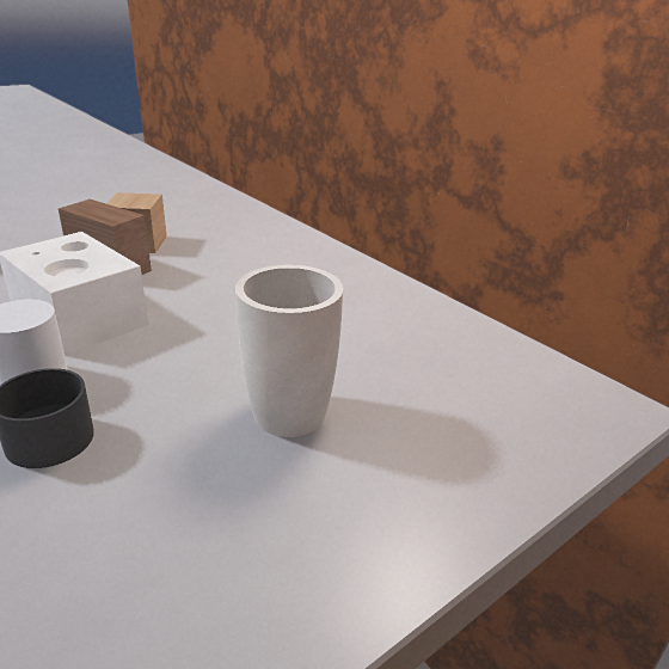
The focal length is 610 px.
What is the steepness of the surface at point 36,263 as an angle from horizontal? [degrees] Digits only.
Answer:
0
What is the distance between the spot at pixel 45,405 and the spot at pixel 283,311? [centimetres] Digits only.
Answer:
16.1
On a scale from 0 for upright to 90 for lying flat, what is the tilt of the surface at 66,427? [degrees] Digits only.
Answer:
1
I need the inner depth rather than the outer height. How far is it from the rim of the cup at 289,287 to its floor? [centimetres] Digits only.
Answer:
8.4
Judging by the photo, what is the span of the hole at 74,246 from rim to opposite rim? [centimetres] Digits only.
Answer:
2.0
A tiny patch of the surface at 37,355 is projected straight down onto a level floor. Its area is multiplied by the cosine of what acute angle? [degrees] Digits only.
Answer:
90
